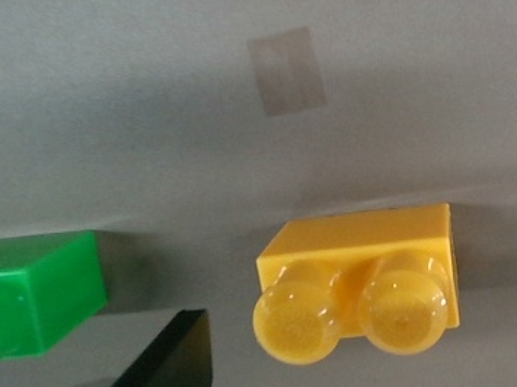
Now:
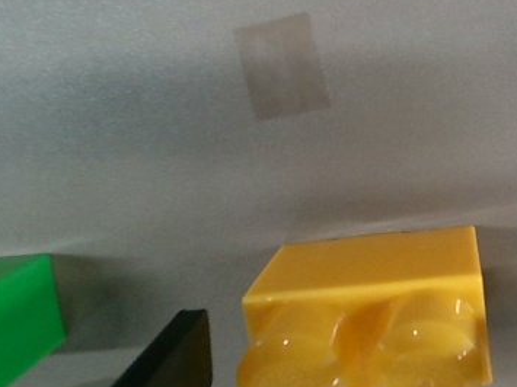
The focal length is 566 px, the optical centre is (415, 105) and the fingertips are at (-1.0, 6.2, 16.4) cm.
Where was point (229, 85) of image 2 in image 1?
[243, 87]
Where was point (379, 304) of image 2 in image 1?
[366, 261]
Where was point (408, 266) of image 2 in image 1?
[390, 233]
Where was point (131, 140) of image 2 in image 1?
[162, 134]
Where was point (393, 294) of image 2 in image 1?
[378, 253]
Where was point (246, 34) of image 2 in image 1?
[257, 45]
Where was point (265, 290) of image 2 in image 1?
[275, 253]
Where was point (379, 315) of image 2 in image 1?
[367, 269]
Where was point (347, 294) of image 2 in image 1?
[340, 254]
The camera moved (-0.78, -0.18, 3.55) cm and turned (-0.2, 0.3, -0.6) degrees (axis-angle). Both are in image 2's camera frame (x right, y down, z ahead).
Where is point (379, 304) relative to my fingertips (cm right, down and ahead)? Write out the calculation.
Match in image 1: (366, 261)
Lens distortion: small
Corrected for the turn = (366, 261) rotated by (0.2, -0.3, 0.6) degrees = (361, 258)
Shift in y = 258 - 304 = -46 px
Pixels from centre = 258 - 105 = 153 px
Depth = (focal length * move down - pixels from centre * move ahead) / shift = (566 * (-0.18) - 153 * 3.55) / (-46) = (-101.88 - 543.15) / (-46) = -645.03 / (-46) = 14.0 cm
Right of the camera = (x - centre x) * depth / focal length = (379 - 415) * 14.0 / 566 = -0.9 cm
Down from the camera = (y - centre y) * depth / focal length = (304 - 105) * 14.0 / 566 = 4.9 cm
From the fingertips = (right, down, depth) - fingertips = (-0.9, 4.9, 14.0) - (-1.0, 6.2, 16.4) = (0.1, -1.3, -2.4) cm
Would the fingertips close on that exact spot? maybe
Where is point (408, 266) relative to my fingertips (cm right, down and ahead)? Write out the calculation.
Match in image 1: (390, 233)
Lens distortion: small
Corrected for the turn = (390, 233) rotated by (0.2, -0.3, 0.6) degrees = (386, 231)
Shift in y = 231 - 266 = -35 px
Pixels from centre = 231 - 105 = 126 px
Depth = (focal length * move down - pixels from centre * move ahead) / shift = (566 * (-0.18) - 126 * 3.55) / (-35) = (-101.88 - 447.3) / (-35) = -549.18 / (-35) = 15.7 cm
Right of the camera = (x - centre x) * depth / focal length = (408 - 415) * 15.7 / 566 = -0.2 cm
Down from the camera = (y - centre y) * depth / focal length = (266 - 105) * 15.7 / 566 = 4.5 cm
From the fingertips = (right, down, depth) - fingertips = (-0.2, 4.5, 15.7) - (-1.0, 6.2, 16.4) = (0.8, -1.7, -0.7) cm
Would the fingertips close on that exact spot? maybe
